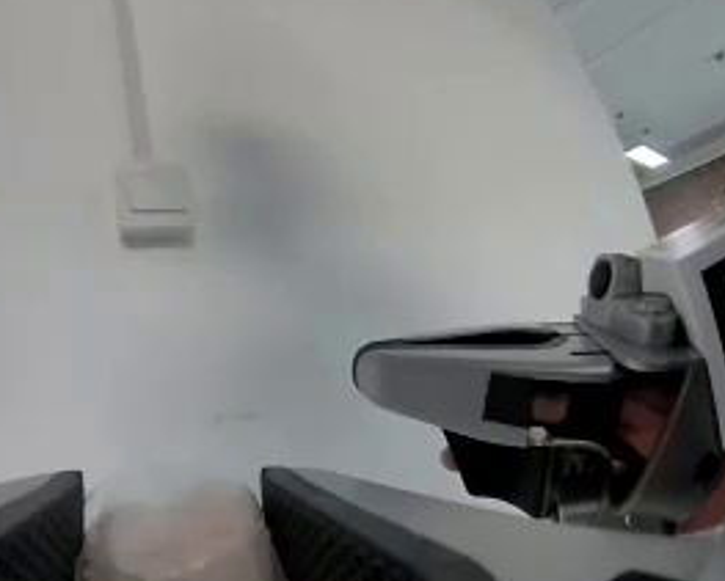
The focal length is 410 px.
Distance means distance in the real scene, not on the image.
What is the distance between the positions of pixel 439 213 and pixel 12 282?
2.215ft

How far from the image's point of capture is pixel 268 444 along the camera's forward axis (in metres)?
0.472

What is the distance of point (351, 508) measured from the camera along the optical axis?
3.60 inches

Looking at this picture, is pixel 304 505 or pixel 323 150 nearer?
pixel 304 505

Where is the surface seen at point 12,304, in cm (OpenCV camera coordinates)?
(-33.8, 1.8, 30.8)

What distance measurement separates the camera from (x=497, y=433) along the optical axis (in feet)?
0.542

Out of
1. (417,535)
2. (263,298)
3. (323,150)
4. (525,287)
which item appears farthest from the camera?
(525,287)

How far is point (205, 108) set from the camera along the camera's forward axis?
50.5 cm

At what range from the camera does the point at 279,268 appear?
0.527m

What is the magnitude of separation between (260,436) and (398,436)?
0.720 ft

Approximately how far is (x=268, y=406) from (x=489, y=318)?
467mm

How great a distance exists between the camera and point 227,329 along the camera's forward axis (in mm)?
463

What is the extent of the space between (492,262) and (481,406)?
70.7cm

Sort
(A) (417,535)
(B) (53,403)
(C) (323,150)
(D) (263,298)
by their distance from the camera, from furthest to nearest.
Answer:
(C) (323,150)
(D) (263,298)
(B) (53,403)
(A) (417,535)

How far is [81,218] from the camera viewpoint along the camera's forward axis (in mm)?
371

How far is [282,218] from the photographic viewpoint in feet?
1.791

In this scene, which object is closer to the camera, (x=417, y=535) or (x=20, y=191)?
(x=417, y=535)

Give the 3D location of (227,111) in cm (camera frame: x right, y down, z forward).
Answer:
(-17.2, -25.3, 52.9)

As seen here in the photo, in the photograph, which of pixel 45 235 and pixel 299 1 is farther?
pixel 299 1

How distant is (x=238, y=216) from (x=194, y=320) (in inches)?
5.90

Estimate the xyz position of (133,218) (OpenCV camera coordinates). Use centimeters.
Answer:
(-22.6, -7.5, 37.1)

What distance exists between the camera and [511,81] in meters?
1.161

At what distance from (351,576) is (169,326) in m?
0.397
